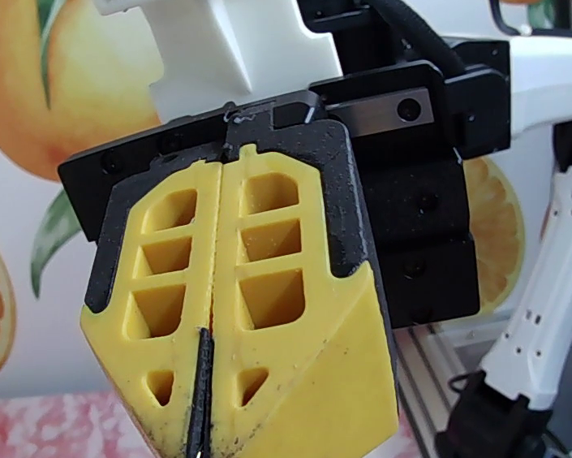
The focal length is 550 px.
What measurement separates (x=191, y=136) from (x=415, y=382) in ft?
1.92

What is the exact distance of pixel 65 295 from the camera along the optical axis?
0.69 m

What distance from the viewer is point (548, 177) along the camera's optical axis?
2.279 feet

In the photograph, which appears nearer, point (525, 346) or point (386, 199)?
point (386, 199)

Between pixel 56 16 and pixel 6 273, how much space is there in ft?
1.12

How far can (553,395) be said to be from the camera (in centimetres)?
39.4

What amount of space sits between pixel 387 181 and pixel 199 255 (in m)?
0.08

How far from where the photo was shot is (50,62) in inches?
22.36

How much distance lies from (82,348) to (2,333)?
0.404 ft

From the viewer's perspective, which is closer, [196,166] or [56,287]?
[196,166]

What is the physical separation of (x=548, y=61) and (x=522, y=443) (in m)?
0.30

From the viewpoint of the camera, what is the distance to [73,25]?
55.6cm

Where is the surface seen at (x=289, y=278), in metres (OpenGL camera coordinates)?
(0.001, -0.008, -0.092)

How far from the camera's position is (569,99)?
277 millimetres

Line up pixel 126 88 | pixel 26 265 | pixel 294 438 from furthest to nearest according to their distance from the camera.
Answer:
pixel 26 265 > pixel 126 88 > pixel 294 438

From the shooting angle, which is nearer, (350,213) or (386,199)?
(350,213)

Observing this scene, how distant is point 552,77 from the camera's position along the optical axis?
26.3 centimetres

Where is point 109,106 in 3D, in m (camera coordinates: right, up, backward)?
(-0.199, 0.144, -0.599)

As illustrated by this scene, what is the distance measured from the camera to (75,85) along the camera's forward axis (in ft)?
1.91

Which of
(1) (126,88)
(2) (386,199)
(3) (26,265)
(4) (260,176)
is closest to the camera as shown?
(4) (260,176)

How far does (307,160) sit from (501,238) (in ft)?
2.23

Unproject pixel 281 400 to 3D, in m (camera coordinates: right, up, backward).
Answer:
(0.000, -0.024, -0.076)

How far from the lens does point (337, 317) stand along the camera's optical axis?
0.268 feet
